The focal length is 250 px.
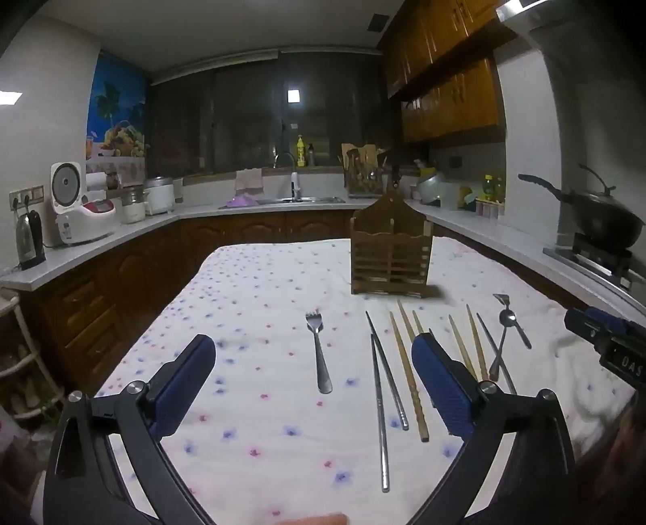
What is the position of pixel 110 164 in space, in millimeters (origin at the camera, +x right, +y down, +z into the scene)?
(-1591, -804, 1372)

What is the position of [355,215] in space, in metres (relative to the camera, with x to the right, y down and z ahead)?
(0.088, -0.098, 0.474)

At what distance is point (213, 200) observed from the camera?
1.946 meters

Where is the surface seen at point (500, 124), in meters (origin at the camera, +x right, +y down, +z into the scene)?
(0.854, -0.632, 0.738)

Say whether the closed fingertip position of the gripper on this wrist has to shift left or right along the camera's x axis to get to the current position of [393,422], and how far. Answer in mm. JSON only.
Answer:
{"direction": "right", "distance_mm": 78}

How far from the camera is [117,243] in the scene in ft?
2.848

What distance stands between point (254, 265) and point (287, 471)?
1.643ft

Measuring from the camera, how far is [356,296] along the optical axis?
0.443m

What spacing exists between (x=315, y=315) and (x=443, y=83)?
1581 millimetres

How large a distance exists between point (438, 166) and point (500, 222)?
3.724 feet

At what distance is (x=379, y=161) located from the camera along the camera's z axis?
1980mm

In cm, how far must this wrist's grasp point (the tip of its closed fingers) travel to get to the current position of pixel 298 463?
13.2

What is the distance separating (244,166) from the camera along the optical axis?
201.9 centimetres

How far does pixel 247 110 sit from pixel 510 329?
2.347 meters

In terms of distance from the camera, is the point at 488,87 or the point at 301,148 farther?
the point at 301,148

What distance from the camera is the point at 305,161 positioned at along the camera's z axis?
74.43 inches

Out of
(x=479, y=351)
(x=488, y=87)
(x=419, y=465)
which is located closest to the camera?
(x=419, y=465)

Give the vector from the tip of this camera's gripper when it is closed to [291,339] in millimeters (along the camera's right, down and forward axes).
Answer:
(-26, 66, 199)

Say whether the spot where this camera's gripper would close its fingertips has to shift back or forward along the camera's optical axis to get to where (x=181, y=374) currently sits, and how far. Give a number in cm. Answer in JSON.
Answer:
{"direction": "back", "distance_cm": 5.6}

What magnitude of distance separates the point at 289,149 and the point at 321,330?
1.971 metres

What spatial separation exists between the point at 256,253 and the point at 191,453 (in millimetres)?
597

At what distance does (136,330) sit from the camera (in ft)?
3.196

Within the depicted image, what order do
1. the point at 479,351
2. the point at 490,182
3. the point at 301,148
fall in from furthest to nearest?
the point at 301,148
the point at 490,182
the point at 479,351

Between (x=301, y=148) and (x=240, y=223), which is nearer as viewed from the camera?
(x=240, y=223)

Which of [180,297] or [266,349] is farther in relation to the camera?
[180,297]

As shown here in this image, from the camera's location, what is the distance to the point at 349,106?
1866mm

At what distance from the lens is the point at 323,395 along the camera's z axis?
23.4 cm
